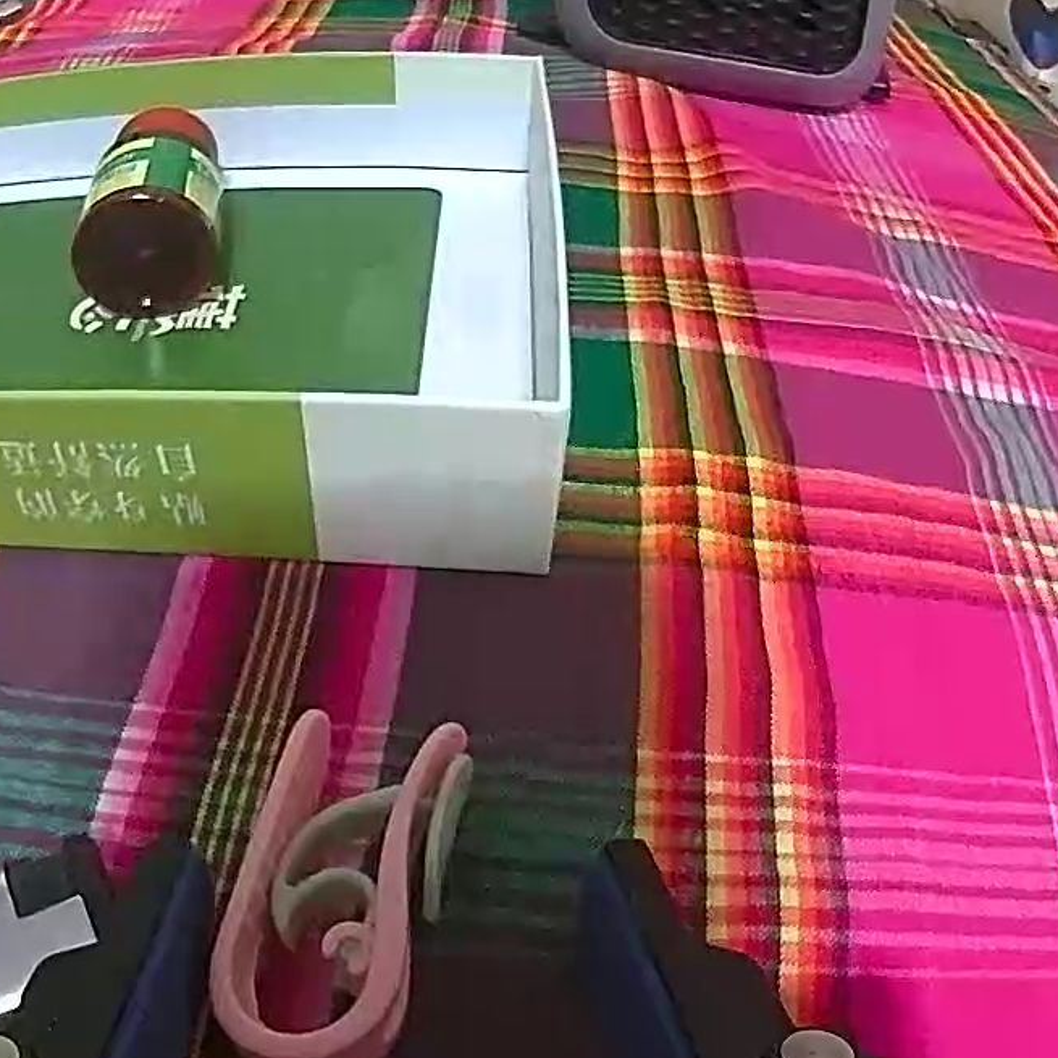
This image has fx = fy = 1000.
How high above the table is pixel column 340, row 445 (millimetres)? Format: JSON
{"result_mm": 27}
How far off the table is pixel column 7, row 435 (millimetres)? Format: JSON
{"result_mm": 28}
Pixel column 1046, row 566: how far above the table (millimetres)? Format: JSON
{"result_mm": 0}
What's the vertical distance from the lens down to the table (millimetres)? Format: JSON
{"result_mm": 122}
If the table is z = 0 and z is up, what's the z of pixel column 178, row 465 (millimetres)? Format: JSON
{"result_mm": 22}
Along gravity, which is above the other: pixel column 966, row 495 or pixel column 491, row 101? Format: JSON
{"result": "pixel column 491, row 101"}
